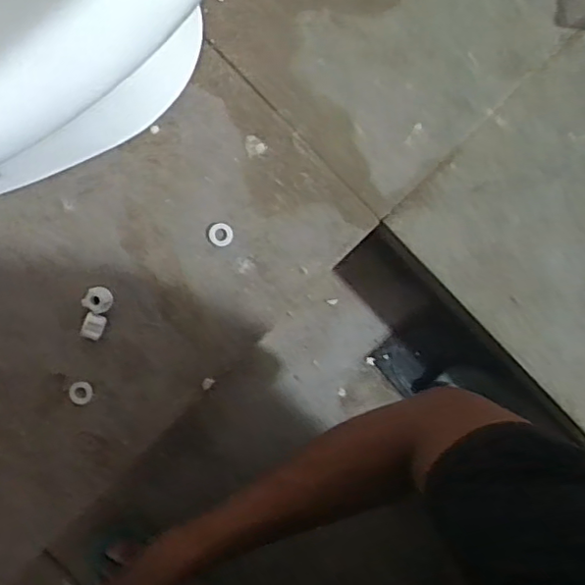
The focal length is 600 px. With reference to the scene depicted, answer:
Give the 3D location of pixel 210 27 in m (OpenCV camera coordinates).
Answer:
(-0.072, -0.231, 0.520)

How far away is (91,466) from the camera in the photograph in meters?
0.559

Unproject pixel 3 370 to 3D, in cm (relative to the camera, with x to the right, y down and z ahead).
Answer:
(-26.6, 7.2, 54.8)

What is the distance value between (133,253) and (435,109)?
0.298 metres

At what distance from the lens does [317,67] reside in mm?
531

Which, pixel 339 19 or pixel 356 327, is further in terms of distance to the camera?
pixel 356 327

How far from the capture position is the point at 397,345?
0.634 metres

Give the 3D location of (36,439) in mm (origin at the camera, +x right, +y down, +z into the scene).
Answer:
(-237, 136, 553)

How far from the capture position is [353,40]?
0.528m

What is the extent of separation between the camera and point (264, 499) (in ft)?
1.960

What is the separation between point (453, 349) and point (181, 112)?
361mm

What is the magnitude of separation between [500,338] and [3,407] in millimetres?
465

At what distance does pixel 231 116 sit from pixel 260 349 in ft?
0.795

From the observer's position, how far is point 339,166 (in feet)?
1.747

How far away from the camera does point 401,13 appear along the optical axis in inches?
20.51

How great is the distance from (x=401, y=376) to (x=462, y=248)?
0.166 meters

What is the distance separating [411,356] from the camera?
641 mm

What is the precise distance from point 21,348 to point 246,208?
243mm

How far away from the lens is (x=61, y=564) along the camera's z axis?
2.111 feet

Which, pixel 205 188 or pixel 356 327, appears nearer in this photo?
pixel 205 188
